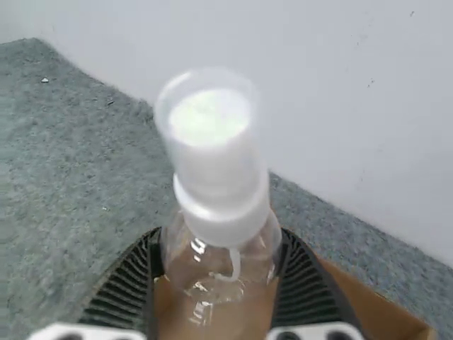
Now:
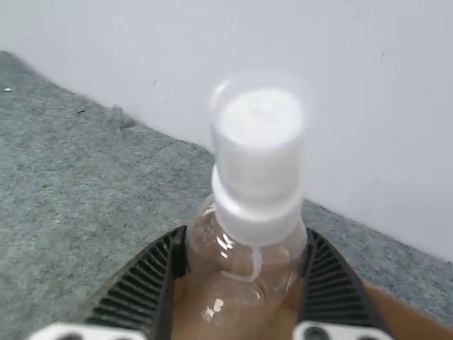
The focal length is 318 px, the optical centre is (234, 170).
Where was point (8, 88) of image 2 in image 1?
[45, 79]
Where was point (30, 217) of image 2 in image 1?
[81, 204]
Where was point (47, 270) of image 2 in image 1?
[100, 249]
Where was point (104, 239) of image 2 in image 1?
[141, 223]
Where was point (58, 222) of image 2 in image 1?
[104, 209]
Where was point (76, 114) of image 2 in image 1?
[107, 106]
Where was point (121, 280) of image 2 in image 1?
on the gripper
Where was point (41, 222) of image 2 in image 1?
[91, 208]
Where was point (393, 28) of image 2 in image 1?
[381, 66]
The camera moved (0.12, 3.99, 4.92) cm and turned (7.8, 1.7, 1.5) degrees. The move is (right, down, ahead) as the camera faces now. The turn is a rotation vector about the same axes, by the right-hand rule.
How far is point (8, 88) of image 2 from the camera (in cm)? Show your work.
In image 1: (45, 79)
Lens distortion: small
Without the rotation = (45, 79) rotated by (-7.8, -1.7, -1.5) degrees = (36, 128)
Parallax in y = 128 − 88 = 40 px
Pixels from centre = 128 − 170 = -42 px
Depth = (focal length × move down − pixels from centre × move ahead) / parallax = (318 × 3.99 − (-42) × 4.92) / 40 = (1268.82 − (-206.64)) / 40 = 1475.46 / 40 = 36.9 cm
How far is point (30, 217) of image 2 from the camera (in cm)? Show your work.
In image 1: (81, 204)
Lens distortion: small
Without the rotation = (81, 204) rotated by (-7.8, -1.7, -1.5) degrees = (67, 254)
Parallax in x = 67 − 30 = 37 px
Pixels from centre = 67 − 234 = -167 px
Depth = (focal length × move right − pixels from centre × move ahead) / parallax = (318 × 0.12 − (-167) × 4.92) / 37 = (38.16 − (-821.64)) / 37 = 859.8 / 37 = 23.2 cm
